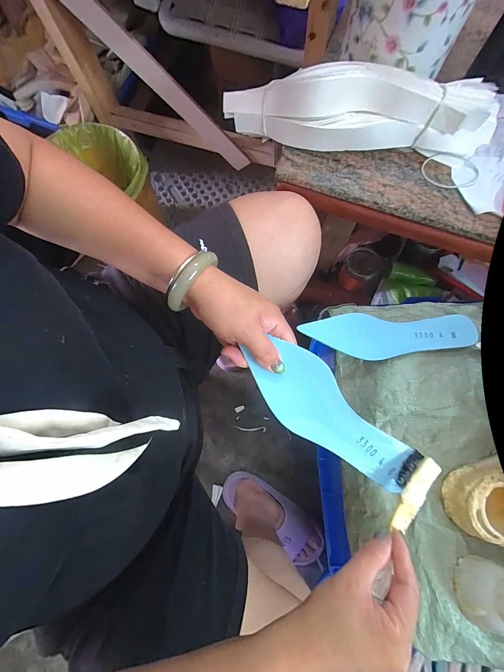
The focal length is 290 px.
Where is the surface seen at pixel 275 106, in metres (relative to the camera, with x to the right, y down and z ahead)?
(0.034, -0.330, 0.423)

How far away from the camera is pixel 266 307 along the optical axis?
0.286m

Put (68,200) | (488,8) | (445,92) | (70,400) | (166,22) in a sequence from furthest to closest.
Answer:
(166,22) → (488,8) → (445,92) → (68,200) → (70,400)

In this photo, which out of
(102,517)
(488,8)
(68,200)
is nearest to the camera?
(102,517)

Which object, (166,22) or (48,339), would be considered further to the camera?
(166,22)

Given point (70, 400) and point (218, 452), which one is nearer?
point (70, 400)

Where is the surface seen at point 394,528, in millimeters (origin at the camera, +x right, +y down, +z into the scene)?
(136, 184, 281)

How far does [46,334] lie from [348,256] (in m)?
0.716

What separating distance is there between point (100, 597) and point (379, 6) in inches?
30.34

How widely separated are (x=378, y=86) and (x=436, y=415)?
45.1 centimetres

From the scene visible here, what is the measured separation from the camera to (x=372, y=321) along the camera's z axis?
0.466 meters

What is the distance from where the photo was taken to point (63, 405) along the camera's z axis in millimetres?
161

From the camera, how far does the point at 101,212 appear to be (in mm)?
281

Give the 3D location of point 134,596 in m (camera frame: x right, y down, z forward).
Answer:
(-0.128, 0.285, 0.322)

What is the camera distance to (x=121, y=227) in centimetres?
28.2

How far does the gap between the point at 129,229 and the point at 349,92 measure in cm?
34.6

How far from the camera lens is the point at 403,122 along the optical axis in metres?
0.407

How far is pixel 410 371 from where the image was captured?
43.8 centimetres

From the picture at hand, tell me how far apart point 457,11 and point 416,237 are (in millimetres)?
263

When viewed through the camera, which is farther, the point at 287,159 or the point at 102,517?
the point at 287,159

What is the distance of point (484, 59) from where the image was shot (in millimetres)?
448

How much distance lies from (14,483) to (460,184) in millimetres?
590

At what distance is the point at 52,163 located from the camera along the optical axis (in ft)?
0.901
